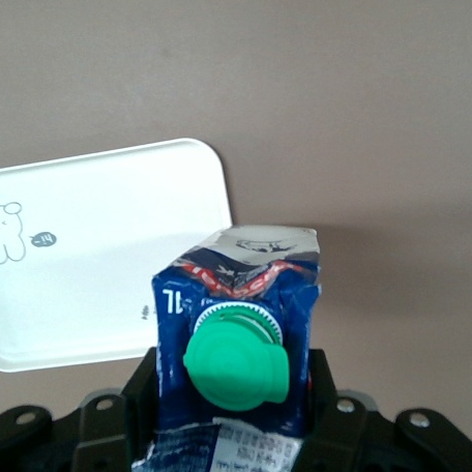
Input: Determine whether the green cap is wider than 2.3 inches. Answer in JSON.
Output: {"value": false}
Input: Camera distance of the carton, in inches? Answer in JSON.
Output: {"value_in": 5}
